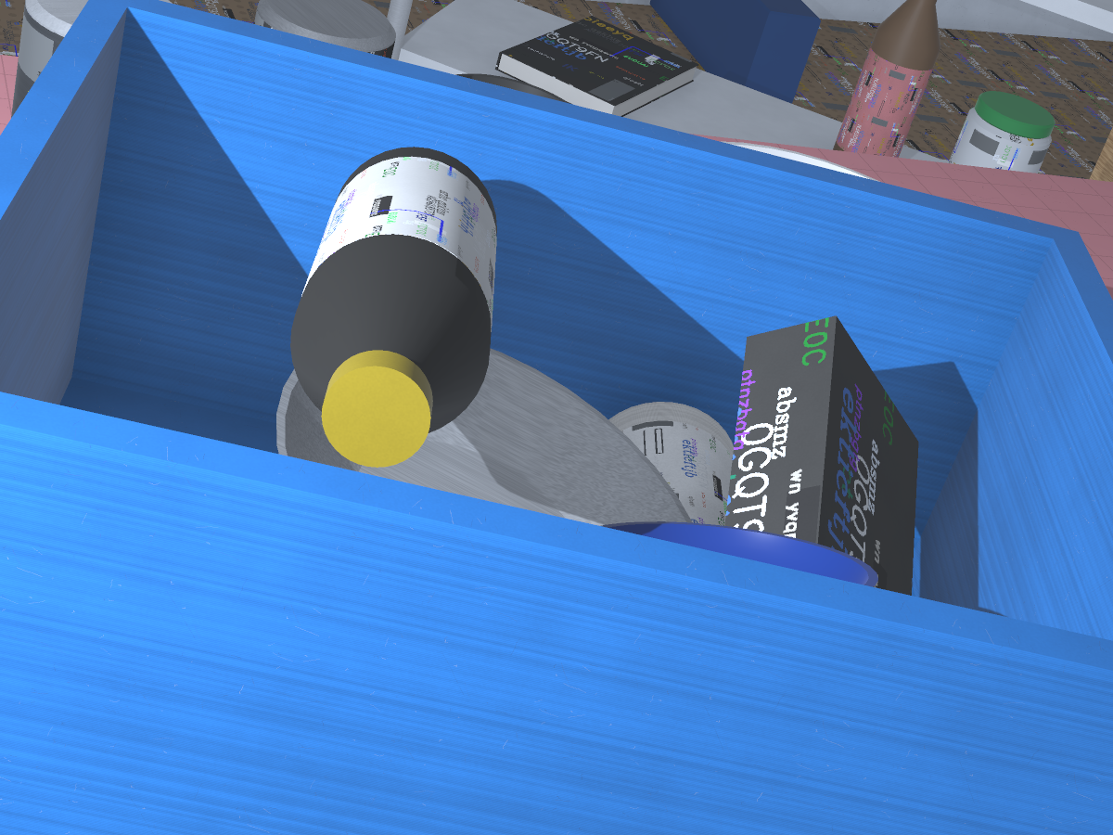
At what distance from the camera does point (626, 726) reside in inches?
20.65

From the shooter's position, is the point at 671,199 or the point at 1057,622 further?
the point at 671,199

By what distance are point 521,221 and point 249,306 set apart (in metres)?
0.119

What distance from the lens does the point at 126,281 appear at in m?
0.776

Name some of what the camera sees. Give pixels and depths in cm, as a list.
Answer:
- bottle (398, 304): 55.1 cm

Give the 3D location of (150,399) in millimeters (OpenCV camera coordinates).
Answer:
(-171, -8, 802)

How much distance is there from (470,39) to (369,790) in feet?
5.194

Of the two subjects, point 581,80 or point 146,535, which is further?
point 581,80

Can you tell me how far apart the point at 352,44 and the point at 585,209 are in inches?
7.13

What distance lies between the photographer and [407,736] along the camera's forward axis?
1.729 feet

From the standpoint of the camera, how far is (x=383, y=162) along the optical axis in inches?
26.47

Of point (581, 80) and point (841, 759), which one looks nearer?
point (841, 759)

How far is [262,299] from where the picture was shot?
2.559 feet

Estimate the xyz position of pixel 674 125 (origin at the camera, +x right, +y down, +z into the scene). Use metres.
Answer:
(0.123, -0.303, 1.981)

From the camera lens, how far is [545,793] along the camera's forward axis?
21.17 inches

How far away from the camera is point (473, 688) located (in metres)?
0.518

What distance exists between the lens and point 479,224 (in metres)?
0.644

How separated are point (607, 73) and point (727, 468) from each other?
1293 millimetres
